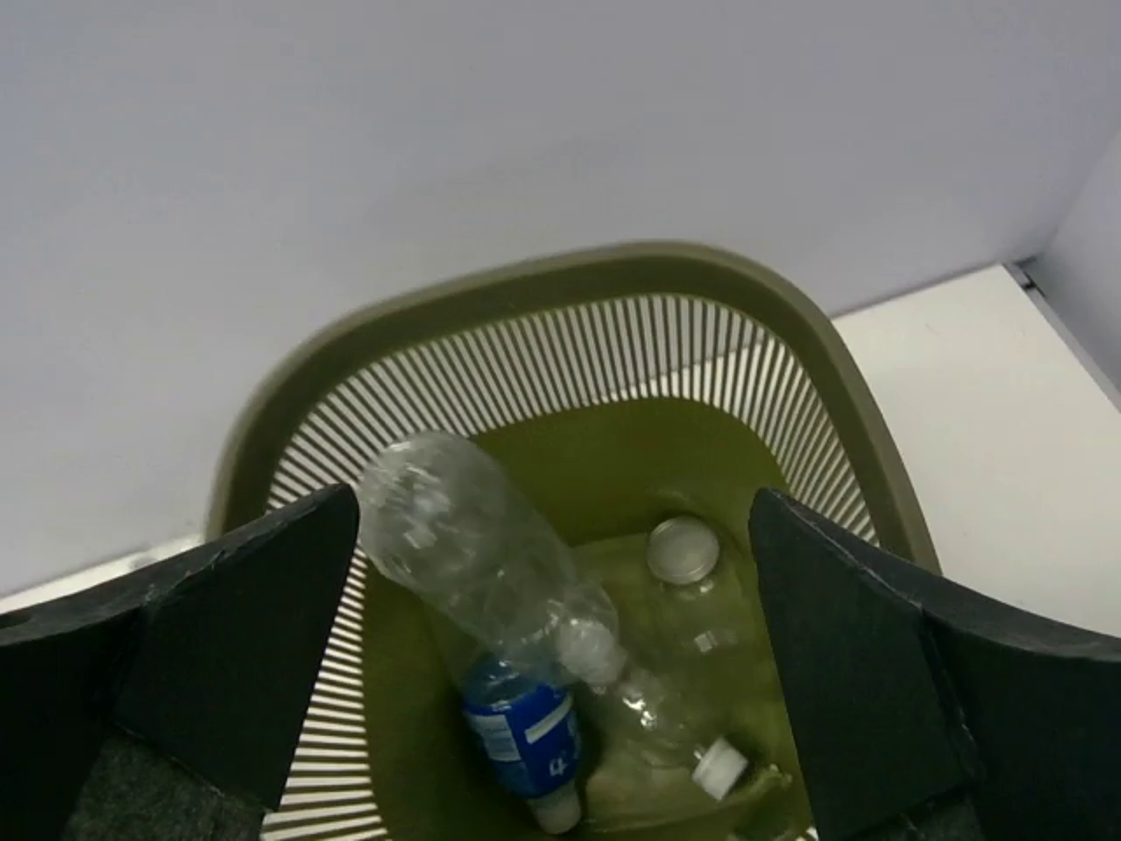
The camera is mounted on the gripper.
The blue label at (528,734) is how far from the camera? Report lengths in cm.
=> 39.2 cm
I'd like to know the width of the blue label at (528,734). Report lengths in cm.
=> 5.7 cm
